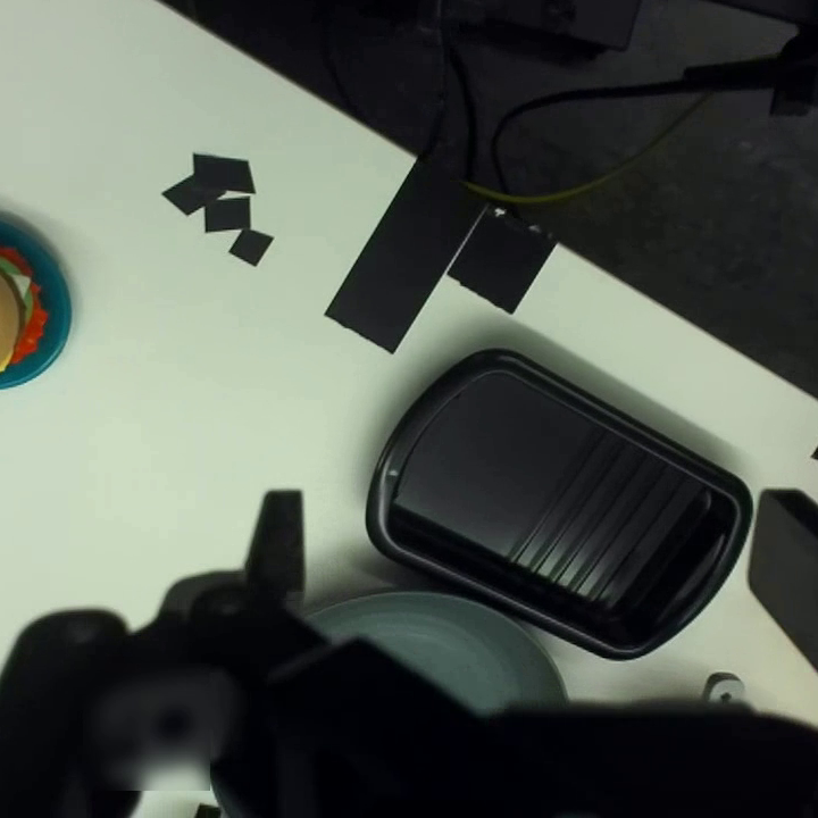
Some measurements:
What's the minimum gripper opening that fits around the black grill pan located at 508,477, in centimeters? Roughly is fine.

15 cm.

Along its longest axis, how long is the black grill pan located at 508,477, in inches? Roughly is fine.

9 in.

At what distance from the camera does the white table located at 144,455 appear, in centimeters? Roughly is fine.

52 cm.

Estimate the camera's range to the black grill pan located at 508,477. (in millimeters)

546 mm.

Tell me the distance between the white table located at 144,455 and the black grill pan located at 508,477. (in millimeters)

234 mm.

